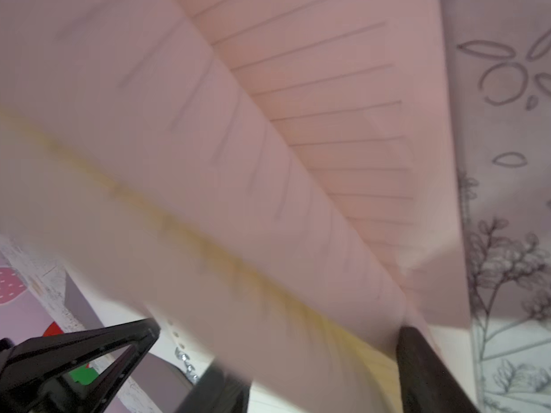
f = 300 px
[request] Camera-wise, the spot at 400,374 or the spot at 498,140, which is closer?
[reply] The spot at 498,140.
[request] From this vantage point, how far off is the spot at 2,394? Round it.
[reply] 8 inches.
[request] The spot at 74,286 is it farther from camera than the spot at 118,346?
[reply] Yes.
[request] Please tell me the depth of the spot at 413,256 as seen from the camera. Round it.
[reply] 3 inches.
[request] how far is the spot at 400,374 from the spot at 374,56 in real life
Round it.
[reply] 3 inches.
[request] Length of the straight line joining the spot at 413,256 and the spot at 74,286? Round it.
[reply] 16 inches.
